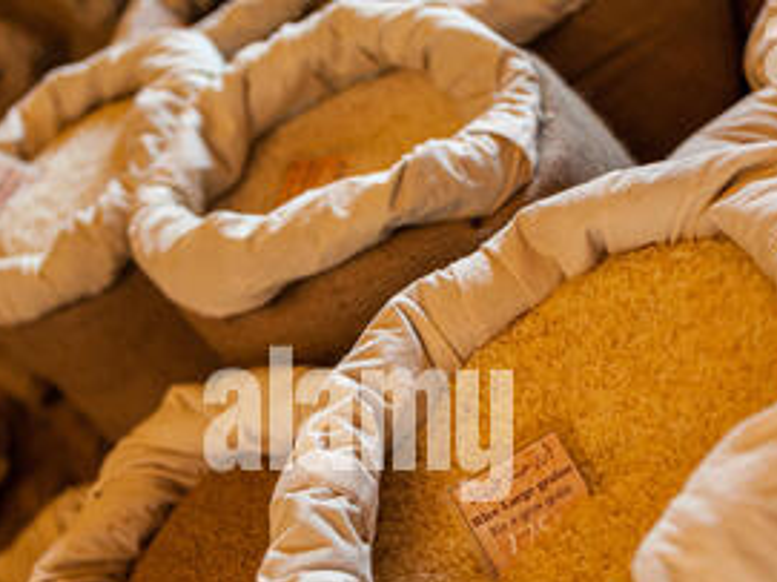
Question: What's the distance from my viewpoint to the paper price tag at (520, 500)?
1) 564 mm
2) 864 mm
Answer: 2

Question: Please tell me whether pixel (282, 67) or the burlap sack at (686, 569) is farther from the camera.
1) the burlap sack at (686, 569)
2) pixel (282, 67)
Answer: 2

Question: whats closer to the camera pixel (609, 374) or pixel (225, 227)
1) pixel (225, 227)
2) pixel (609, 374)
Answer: 2

